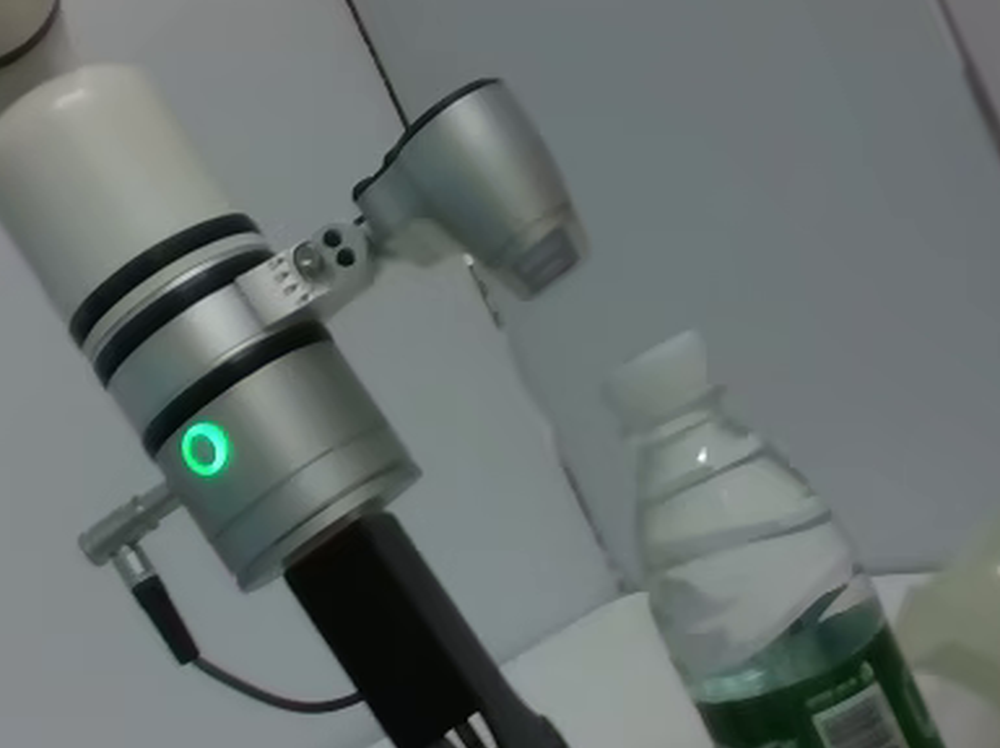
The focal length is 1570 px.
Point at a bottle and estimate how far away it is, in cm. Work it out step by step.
Location: (770, 614)
Opposite edges: (687, 686), (878, 604)
Size in the image = sqrt((878 - 687)^2 + (686 - 604)^2) = 208 px
Real size ≈ 5.6 cm
Distance = focal length * real size / size in the image = 1570 * 5.6 / 208 = 42.3 cm
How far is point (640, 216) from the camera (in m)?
0.812
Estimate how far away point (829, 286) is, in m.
0.720
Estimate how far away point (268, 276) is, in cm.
40.0
